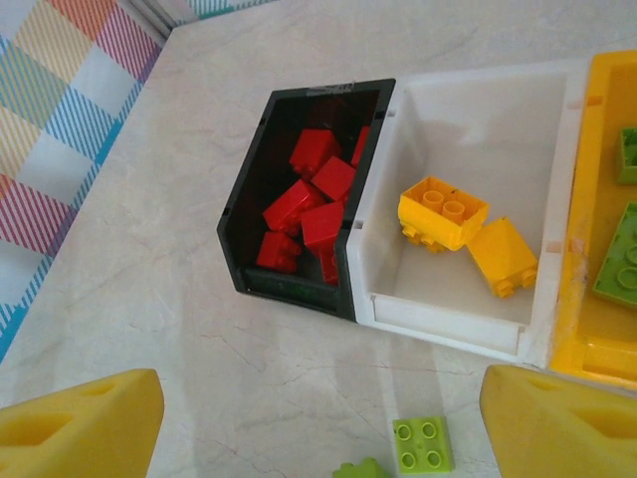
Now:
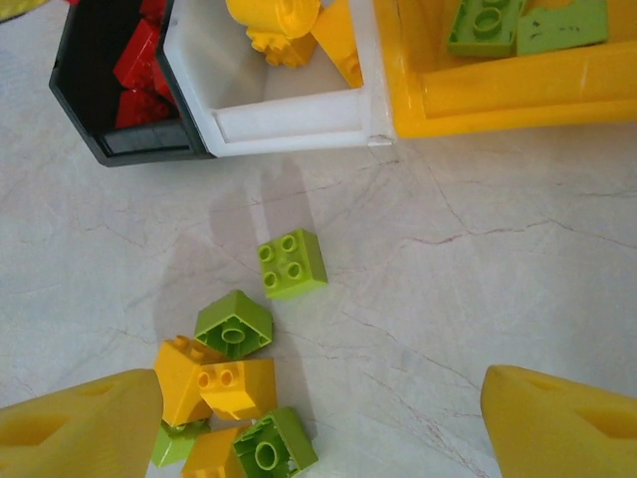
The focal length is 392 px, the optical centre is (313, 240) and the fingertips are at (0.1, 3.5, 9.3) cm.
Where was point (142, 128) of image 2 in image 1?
[292, 279]
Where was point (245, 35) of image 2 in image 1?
[398, 222]
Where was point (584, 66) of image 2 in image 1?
out of view
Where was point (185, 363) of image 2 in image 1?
out of view
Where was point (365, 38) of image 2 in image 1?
[546, 300]
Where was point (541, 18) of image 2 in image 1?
out of view
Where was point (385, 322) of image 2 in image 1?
out of view
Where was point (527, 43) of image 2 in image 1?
out of view
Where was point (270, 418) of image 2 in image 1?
out of view
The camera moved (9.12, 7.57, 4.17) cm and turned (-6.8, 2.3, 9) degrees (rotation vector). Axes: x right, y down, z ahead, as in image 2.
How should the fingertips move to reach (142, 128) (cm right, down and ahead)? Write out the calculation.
In image 1: (292, 279)
Lens distortion: small
Without the rotation = (292, 279) rotated by (6.8, -2.3, -9) degrees = (279, 237)
Disparity in x = 279 - 142 = 137 px
Pixels from centre = 279 - 313 = -34 px
Depth = (focal length * move right - pixels from centre * move ahead) / disparity = (392 * 9.12 - (-34) * 4.17) / 137 = (3575.04 - (-141.78)) / 137 = 3716.82 / 137 = 27.1 cm
Right of the camera = (x - centre x) * depth / focal length = (142 - 313) * 27.1 / 392 = -11.8 cm
Down from the camera = (y - centre y) * depth / focal length = (128 - 240) * 27.1 / 392 = -7.7 cm
Offset = (right, down, depth) - fingertips = (-11.8, -7.7, 27.1) - (0.1, 3.5, 9.3) = (-11.9, -11.2, 17.8) cm
If I closed now, would that point be between the fingertips? no
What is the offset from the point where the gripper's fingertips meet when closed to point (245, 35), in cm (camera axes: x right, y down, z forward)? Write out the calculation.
In image 1: (398, 222)
Lens distortion: small
Without the rotation = (398, 222) rotated by (6.8, -2.3, -9) degrees = (375, 163)
Disparity in x = 375 - 245 = 130 px
Pixels from centre = 375 - 313 = 62 px
Depth = (focal length * move right - pixels from centre * move ahead) / disparity = (392 * 9.12 - 62 * 4.17) / 130 = (3575.04 - 258.54) / 130 = 3316.5 / 130 = 25.5 cm
Right of the camera ~ -4.5 cm
Down from the camera ~ -13.5 cm
Offset = (right, down, depth) - fingertips = (-4.5, -13.5, 25.5) - (0.1, 3.5, 9.3) = (-4.6, -17.0, 16.2) cm
If I closed now, would that point be between the fingertips? no
